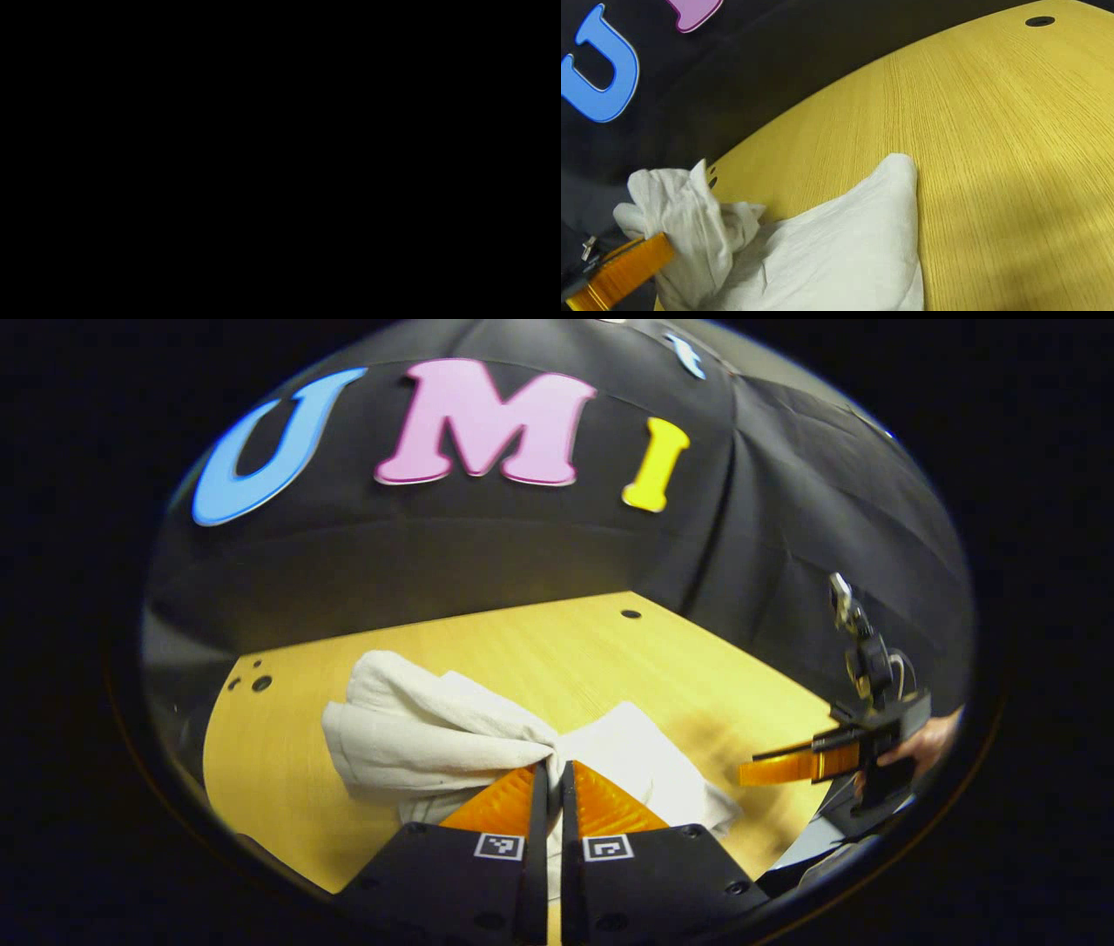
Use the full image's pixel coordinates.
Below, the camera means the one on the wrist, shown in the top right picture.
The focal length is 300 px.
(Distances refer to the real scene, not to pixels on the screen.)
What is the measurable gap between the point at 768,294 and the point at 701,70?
20.92 inches

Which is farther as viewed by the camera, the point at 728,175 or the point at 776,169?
the point at 728,175

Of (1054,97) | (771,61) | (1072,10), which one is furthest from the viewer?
(771,61)

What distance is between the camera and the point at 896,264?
0.20 metres

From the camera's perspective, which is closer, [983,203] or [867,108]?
[983,203]

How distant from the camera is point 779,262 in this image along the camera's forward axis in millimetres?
299

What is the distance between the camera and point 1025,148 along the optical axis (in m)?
0.22

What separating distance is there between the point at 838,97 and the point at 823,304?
437mm

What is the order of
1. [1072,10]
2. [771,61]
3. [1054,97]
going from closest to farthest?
[1054,97]
[1072,10]
[771,61]

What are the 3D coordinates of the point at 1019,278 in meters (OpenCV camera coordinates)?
(0.114, 0.089, 0.146)

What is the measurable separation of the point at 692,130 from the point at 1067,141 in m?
0.77

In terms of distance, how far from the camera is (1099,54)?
0.24 meters

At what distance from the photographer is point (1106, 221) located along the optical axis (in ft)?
0.42

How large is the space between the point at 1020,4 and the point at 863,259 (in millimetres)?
605

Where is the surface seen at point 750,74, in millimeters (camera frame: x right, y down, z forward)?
(-198, -199, 605)

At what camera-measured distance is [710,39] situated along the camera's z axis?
521mm

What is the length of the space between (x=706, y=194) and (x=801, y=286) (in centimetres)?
13.3

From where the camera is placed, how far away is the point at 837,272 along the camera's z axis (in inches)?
9.08

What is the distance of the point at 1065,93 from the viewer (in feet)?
0.77

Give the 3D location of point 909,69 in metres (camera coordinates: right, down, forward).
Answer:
(0.116, -0.172, 0.481)

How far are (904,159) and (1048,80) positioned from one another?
7.91 inches

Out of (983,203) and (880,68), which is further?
(880,68)

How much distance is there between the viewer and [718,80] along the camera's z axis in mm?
603
